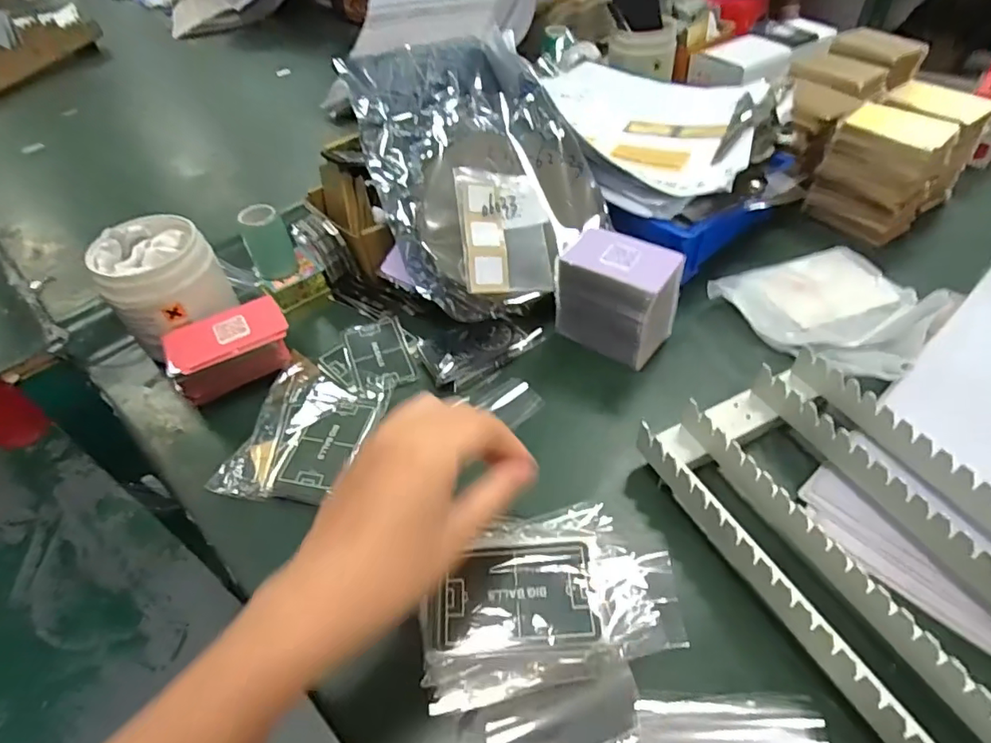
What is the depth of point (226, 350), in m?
0.461
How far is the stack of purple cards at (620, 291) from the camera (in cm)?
47.3
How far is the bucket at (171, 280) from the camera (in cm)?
50.0
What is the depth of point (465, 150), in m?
0.498
